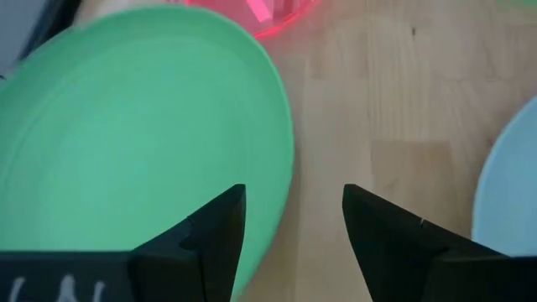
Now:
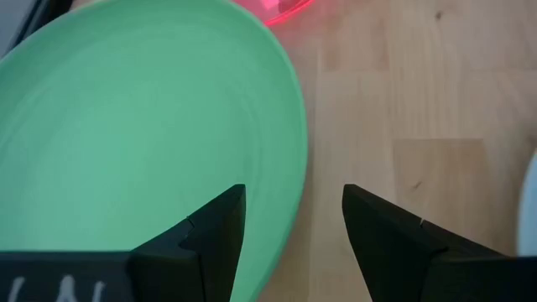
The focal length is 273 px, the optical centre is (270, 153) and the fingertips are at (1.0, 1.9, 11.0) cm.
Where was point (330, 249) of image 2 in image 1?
[318, 244]
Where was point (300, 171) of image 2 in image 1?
[288, 171]
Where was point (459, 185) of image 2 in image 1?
[427, 183]
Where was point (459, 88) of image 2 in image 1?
[430, 95]
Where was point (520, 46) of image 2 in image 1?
[482, 58]
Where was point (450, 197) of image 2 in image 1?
[419, 194]
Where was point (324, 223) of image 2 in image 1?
[312, 219]
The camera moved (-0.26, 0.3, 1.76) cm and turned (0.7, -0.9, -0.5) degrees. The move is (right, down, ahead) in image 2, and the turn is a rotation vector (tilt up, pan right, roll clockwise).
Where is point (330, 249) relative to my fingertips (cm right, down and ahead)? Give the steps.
Match in image 1: (318, 244)
Lens distortion: small
With the camera's turn undone = (318, 244) rotated by (-0.7, 0.9, 0.5) degrees = (322, 248)
Disparity in x = 322 - 330 = -8 px, too small to triangulate
Depth ≈ 13.8 cm
Right of the camera = (x - centre x) · depth / focal length = (330 - 270) · 13.8 / 273 = 3.0 cm
Down from the camera = (y - centre y) · depth / focal length = (249 - 153) · 13.8 / 273 = 4.9 cm
From the fingertips = (right, down, depth) - fingertips = (3.0, 4.9, 13.8) - (1.0, 1.9, 11.0) = (2.0, 3.0, 2.8) cm
Would closing now pinch that exact spot? no
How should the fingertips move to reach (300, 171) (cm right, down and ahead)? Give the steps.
Match in image 1: (288, 171)
Lens distortion: small
With the camera's turn undone = (288, 171) rotated by (-0.7, 0.9, 0.5) degrees = (292, 175)
Disparity in x = 292 - 300 = -8 px, too small to triangulate
Depth ≈ 14.4 cm
Right of the camera = (x - centre x) · depth / focal length = (300 - 270) · 14.4 / 273 = 1.6 cm
Down from the camera = (y - centre y) · depth / focal length = (171 - 153) · 14.4 / 273 = 0.9 cm
From the fingertips = (right, down, depth) - fingertips = (1.6, 0.9, 14.4) - (1.0, 1.9, 11.0) = (0.6, -1.0, 3.4) cm
Would closing now pinch that exact spot? no
